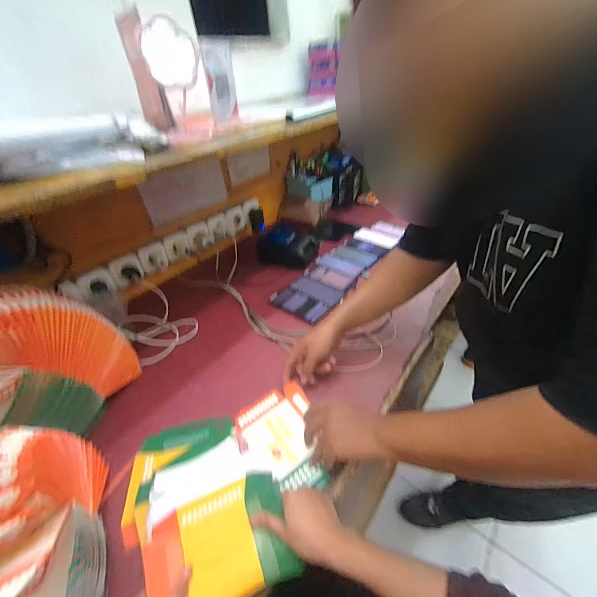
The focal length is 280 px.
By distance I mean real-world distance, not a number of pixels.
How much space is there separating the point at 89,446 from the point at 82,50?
85.6 cm

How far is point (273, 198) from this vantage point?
4.141 ft

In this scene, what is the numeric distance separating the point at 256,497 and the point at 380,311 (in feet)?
1.33

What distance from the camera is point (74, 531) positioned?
1.124 ft

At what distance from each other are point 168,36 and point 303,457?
2.516 feet

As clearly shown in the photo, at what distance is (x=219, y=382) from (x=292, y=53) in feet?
4.18

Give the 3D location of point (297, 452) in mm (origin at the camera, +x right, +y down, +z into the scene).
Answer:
(-2, 265, 484)

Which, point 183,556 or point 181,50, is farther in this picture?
point 181,50

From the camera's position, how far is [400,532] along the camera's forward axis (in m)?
1.04

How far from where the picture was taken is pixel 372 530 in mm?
1052

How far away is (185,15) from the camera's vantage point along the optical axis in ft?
2.60

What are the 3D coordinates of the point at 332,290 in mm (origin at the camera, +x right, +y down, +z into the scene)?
(100, -24, 832)

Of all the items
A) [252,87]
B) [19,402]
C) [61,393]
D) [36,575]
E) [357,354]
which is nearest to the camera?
[36,575]

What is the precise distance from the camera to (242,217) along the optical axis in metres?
1.09

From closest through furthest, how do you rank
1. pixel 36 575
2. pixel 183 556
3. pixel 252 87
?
pixel 36 575, pixel 183 556, pixel 252 87

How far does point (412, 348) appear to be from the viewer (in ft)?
2.09

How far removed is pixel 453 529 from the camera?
1003 mm

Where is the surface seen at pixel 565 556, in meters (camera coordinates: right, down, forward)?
(0.946, 0.916, 1.001)

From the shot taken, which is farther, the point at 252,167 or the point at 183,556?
the point at 252,167

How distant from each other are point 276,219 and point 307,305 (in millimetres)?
645

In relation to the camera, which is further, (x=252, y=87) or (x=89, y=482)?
(x=252, y=87)

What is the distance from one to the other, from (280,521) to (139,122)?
70.6 centimetres

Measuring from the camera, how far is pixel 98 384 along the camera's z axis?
546mm
